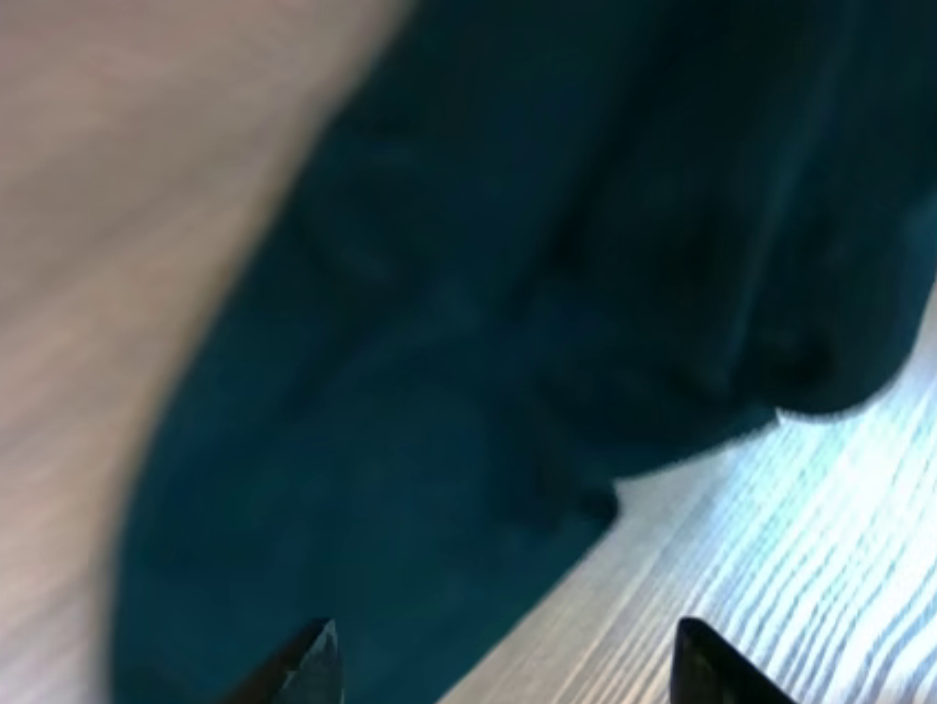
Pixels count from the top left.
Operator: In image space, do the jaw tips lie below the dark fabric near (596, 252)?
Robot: yes
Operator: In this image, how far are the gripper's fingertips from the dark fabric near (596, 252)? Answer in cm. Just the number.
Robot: 27.1
